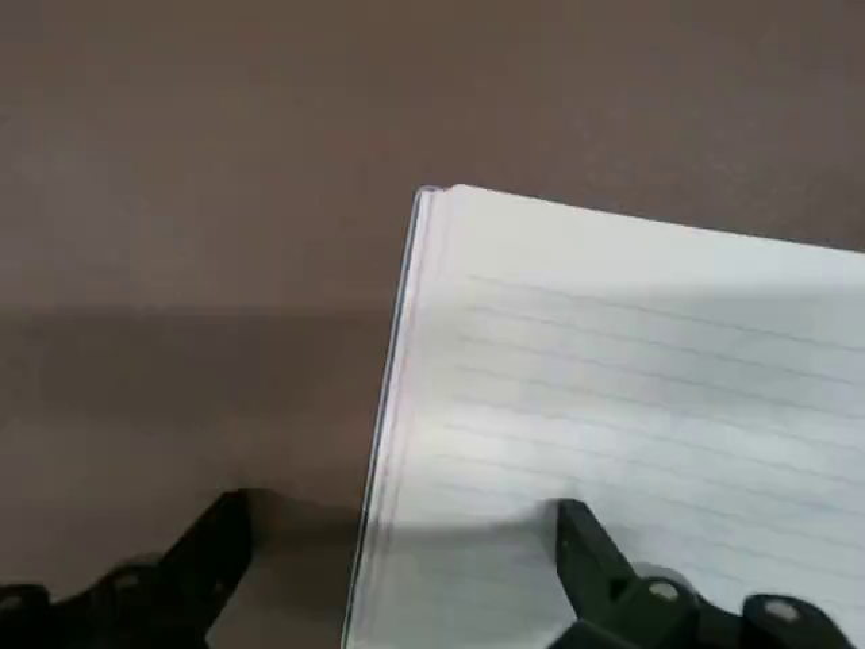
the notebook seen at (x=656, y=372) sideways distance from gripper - right by 6.5 cm
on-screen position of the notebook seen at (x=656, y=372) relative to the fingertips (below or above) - above
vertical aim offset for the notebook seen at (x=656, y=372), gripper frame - up by 4.3 cm
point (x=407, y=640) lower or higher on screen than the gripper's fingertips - lower
